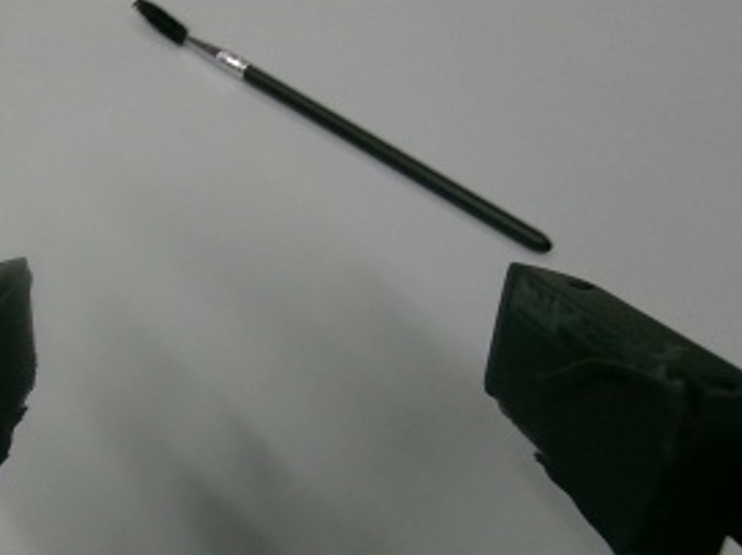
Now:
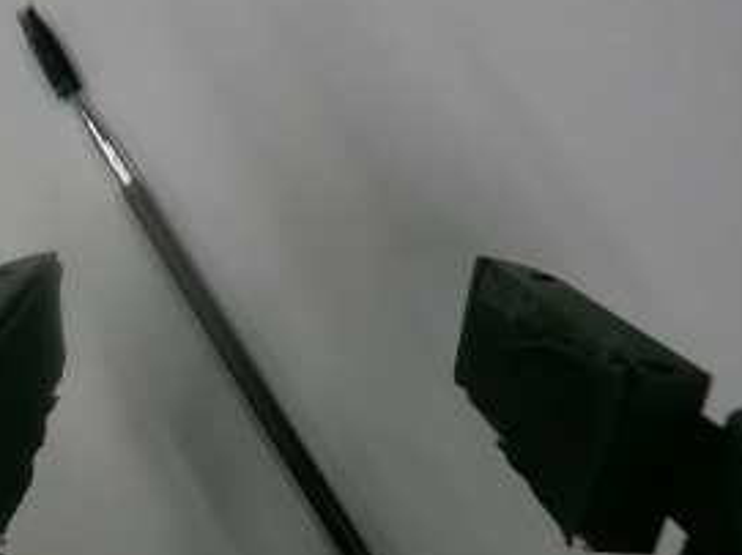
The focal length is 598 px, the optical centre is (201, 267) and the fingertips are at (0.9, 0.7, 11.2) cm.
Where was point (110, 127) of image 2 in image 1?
[219, 45]
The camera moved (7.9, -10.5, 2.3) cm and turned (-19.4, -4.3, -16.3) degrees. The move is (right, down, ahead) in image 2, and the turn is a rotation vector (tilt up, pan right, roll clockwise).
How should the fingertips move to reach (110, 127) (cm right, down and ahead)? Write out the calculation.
Match in image 1: (219, 45)
Lens distortion: small
Corrected for the turn = (219, 45) rotated by (19.4, 4.3, 16.3) degrees = (382, -206)
Disparity in y = -206 − 127 = -333 px
Pixels from centre = -206 − 267 = -473 px
Depth = (focal length × move down − pixels from centre × move ahead) ÷ disparity = (598 × (-10.5) − (-473) × 2.3) ÷ (-333) = (-6279 − (-1087.9)) ÷ (-333) = -5191.1 ÷ (-333) = 15.6 cm
Right of the camera = (x − centre x) × depth ÷ focal length = (110 − 201) × 15.6 ÷ 598 = -2.4 cm
Down from the camera = (y − centre y) × depth ÷ focal length = (127 − 267) × 15.6 ÷ 598 = -3.7 cm
From the fingertips = (right, down, depth) − fingertips = (-2.4, -3.7, 15.6) − (0.9, 0.7, 11.2) = (-3.3, -4.4, 4.4) cm
Would the fingertips close on that exact spot? no
